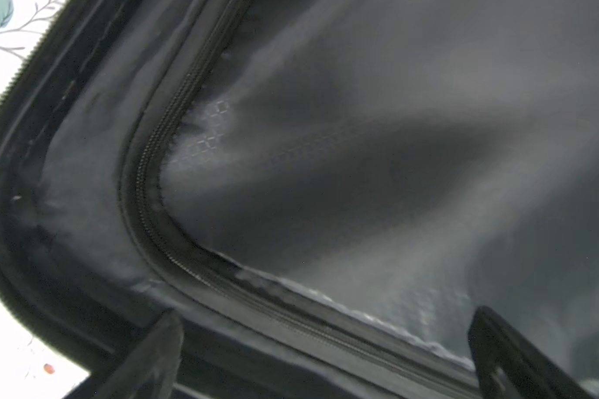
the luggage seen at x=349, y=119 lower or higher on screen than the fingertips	Higher
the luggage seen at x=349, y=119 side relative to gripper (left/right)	Right
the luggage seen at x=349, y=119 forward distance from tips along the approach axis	8.4cm
